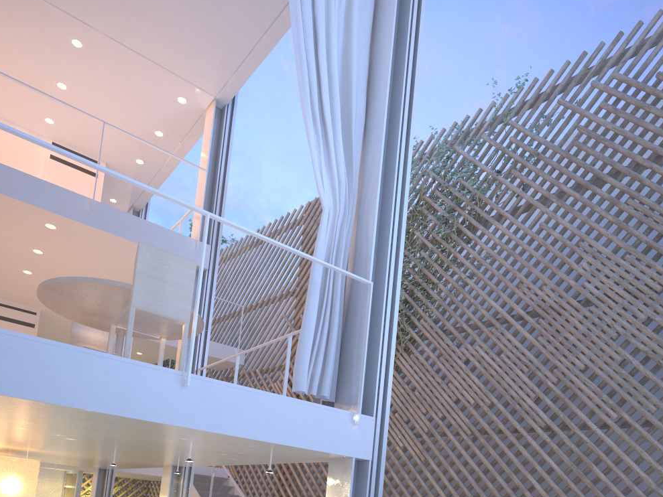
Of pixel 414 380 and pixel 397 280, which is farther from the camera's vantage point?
pixel 414 380

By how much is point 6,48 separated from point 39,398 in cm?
347

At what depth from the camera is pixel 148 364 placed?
62.3 inches

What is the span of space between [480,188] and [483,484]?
2.55m

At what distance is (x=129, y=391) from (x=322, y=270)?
95cm

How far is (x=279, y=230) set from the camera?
6.49 metres

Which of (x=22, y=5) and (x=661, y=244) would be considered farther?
(x=661, y=244)

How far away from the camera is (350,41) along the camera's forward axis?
2.65 metres

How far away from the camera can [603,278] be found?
3.42 meters

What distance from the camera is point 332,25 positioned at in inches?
102

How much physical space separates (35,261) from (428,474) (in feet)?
10.3

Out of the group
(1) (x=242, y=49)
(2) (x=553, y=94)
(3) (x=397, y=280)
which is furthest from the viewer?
(2) (x=553, y=94)

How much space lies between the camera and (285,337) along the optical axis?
281 cm

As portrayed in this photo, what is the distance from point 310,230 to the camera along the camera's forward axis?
6088mm

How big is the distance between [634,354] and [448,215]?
5.90 ft

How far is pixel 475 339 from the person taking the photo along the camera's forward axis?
3907 mm

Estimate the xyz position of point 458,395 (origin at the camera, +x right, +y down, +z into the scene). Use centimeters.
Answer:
(89, 97, 380)

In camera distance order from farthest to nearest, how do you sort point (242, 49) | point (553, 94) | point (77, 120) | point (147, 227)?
point (77, 120) → point (553, 94) → point (242, 49) → point (147, 227)

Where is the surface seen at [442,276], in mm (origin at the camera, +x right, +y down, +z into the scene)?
(847, 205, 4467)

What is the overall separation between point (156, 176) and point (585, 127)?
335 centimetres

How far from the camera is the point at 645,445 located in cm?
386

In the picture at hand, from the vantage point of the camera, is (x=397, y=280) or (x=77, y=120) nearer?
(x=397, y=280)

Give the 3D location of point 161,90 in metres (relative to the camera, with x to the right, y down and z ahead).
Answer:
(-1.14, -0.98, 4.39)
